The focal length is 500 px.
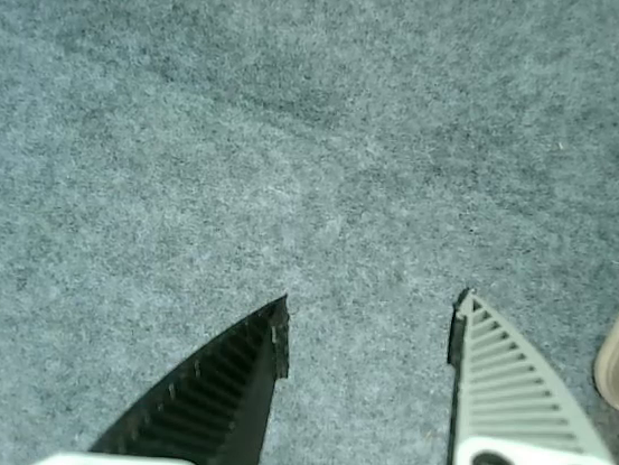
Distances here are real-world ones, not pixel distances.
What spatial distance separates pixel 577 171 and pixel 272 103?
0.113 metres

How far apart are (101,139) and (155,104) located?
2.4cm

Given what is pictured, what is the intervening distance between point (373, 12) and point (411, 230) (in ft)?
0.258

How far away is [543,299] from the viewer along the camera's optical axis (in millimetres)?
191

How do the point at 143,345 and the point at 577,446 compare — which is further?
the point at 143,345

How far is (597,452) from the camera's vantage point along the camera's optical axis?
0.077 meters

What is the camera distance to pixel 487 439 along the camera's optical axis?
8.0 cm

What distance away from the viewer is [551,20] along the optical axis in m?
0.176

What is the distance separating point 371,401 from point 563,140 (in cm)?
12.1

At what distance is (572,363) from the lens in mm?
193

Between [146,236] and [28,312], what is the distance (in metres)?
0.058

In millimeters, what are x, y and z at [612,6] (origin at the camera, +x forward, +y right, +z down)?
(174, 105, -78)

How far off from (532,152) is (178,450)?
158 mm

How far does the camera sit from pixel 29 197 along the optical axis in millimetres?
196

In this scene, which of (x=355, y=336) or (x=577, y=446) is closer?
(x=577, y=446)

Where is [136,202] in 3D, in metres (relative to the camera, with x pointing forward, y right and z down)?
(0.194, -0.066, -0.012)

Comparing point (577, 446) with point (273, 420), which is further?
point (273, 420)

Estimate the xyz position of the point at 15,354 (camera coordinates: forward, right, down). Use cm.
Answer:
(20.6, -11.9, 4.9)

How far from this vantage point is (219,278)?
197 millimetres

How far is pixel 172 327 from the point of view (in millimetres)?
200

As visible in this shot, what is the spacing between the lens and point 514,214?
7.34 inches
